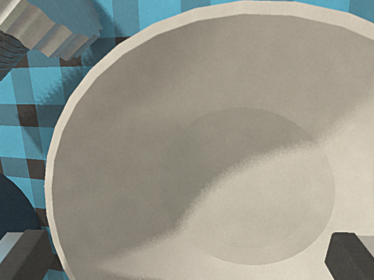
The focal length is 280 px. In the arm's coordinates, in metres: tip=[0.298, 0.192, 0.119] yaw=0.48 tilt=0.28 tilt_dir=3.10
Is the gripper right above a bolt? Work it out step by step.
Bolt: at (3, 51)
Where the gripper would land: (205, 199)
Gap right in the image ≈ -0.075 m
Gap up in the image ≈ 0.065 m
Image right, in the arm's axes = (cos(yaw), sin(yaw)) = (cos(0.48), sin(0.48)) = (0.887, 0.462)
Image up, in the arm's axes = (-sin(yaw), cos(yaw)) = (-0.462, 0.887)
Move = gap right × image right + gap up × image up = -0.075 × (0.887, 0.462) + 0.065 × (-0.462, 0.887) = (-0.097, 0.023) m
Goal = tip + move = (0.298, 0.192) + (-0.097, 0.023) = (0.201, 0.215) m
Length of the move = √((-0.097)² + 0.023²) = 0.100 m
Lined up (within 0.02 m)? 0.100 ≥ 0.02, so no
